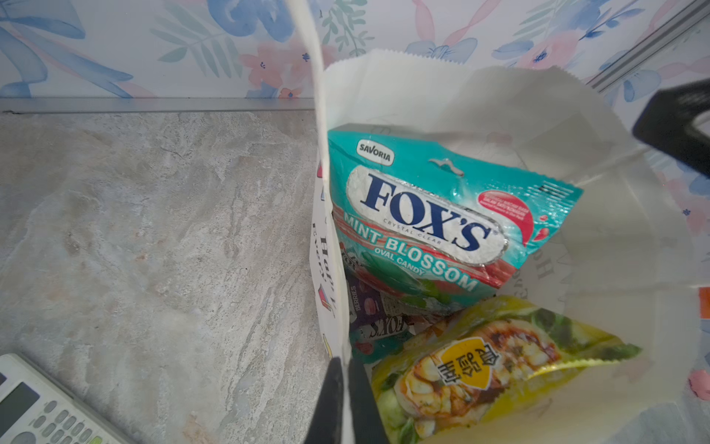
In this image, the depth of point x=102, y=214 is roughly 0.30 m.
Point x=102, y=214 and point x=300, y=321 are 0.27 m apart.
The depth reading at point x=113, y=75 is 0.34 m.
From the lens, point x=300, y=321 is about 0.33 m away.
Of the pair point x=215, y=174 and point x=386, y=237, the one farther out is point x=215, y=174.
